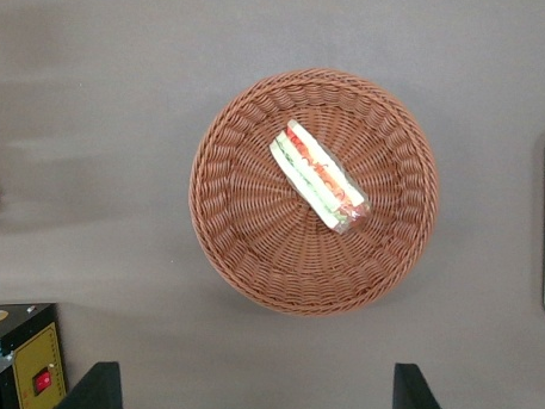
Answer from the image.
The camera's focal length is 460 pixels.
Question: Calculate the distance from the sandwich at x=319, y=179 to the basket at x=233, y=229. Measure in centimetres. Answer in JSON.
Answer: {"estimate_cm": 15.4}

Question: Would you say the sandwich at x=319, y=179 is behind the surface at x=233, y=53, depth-wise, from the camera's view? Answer in JSON.
Answer: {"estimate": false}

Question: Distance from the surface at x=136, y=315 to the surface at x=274, y=190? Measure in centimetres. Answer in JSON.
Answer: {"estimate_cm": 26.3}

